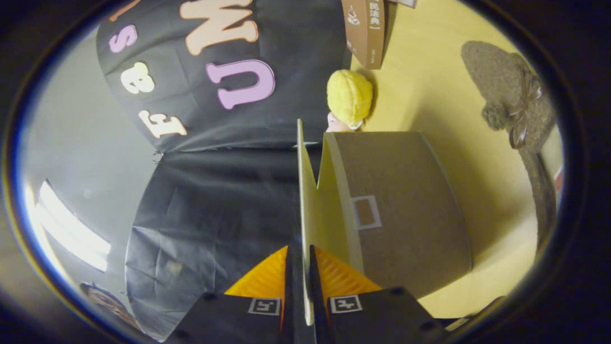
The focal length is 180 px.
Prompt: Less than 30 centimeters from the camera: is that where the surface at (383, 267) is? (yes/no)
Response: yes

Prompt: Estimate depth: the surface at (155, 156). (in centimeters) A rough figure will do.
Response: 117 centimeters

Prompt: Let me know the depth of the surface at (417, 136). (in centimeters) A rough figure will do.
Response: 25 centimeters

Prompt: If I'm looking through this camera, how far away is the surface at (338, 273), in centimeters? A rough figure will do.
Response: 10 centimeters

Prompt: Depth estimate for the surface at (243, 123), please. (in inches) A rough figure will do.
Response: 39 inches

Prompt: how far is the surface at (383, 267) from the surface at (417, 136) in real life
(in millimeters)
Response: 228 millimeters

